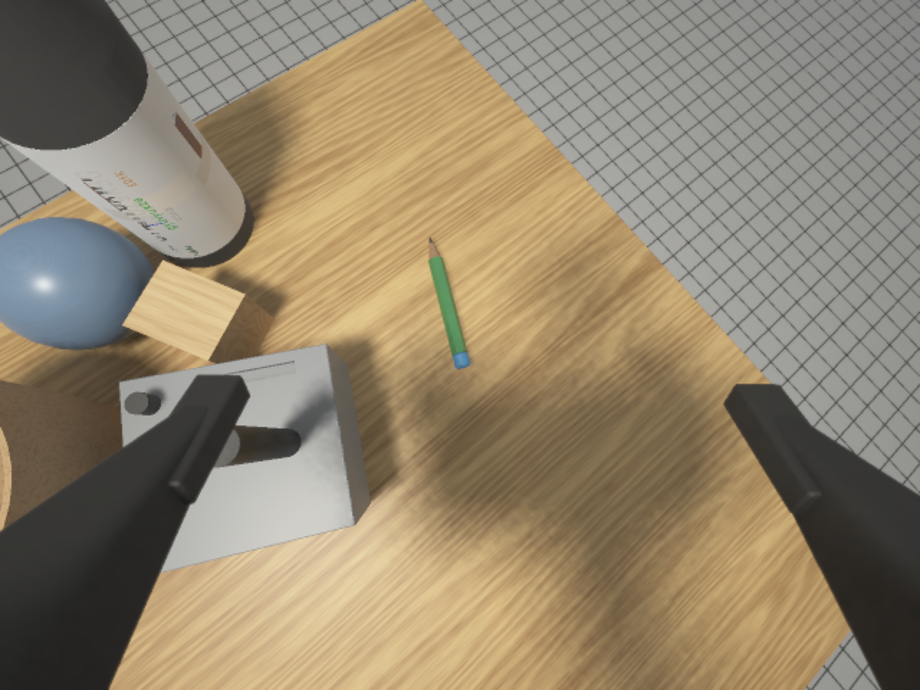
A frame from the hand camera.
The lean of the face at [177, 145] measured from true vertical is 0 deg.
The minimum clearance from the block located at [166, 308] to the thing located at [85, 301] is 0.6 cm.
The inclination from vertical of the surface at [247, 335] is 0 deg.
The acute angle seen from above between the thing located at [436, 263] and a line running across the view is 76 deg.
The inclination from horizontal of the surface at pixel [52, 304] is 39 deg.
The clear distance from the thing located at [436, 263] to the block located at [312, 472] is 6.2 cm.
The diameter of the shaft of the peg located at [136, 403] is 0.9 cm.
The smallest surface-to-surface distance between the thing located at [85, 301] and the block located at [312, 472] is 3.7 cm.
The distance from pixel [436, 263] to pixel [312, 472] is 14.2 cm.
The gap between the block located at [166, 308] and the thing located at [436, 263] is 9.8 cm.
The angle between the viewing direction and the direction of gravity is 13 deg.
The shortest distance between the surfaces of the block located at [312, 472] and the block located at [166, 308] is 0.6 cm.
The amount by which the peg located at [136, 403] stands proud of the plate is 0.9 cm.
